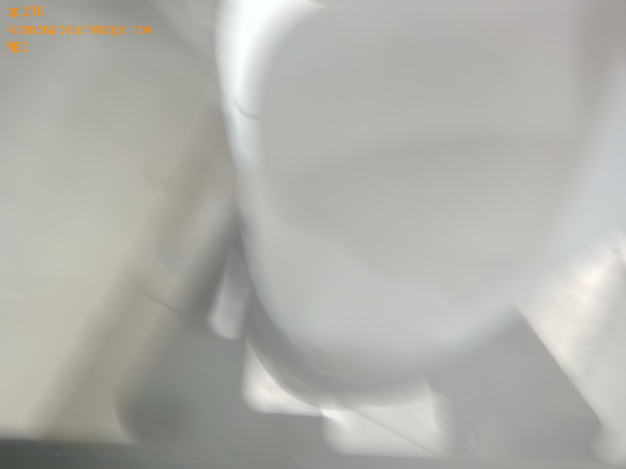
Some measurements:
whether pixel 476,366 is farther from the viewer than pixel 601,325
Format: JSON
{"estimate": false}
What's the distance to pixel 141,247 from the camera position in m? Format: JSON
{"estimate_m": 0.366}
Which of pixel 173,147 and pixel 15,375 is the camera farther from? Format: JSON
{"estimate": "pixel 173,147"}
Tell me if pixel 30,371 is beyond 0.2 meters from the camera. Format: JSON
{"estimate": true}
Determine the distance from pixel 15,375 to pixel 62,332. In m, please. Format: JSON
{"estimate_m": 0.042}
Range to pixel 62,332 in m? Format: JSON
{"estimate_m": 0.325}
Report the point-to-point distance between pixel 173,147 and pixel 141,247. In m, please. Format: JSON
{"estimate_m": 0.093}
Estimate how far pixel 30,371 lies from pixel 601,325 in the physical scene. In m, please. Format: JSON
{"estimate_m": 0.416}
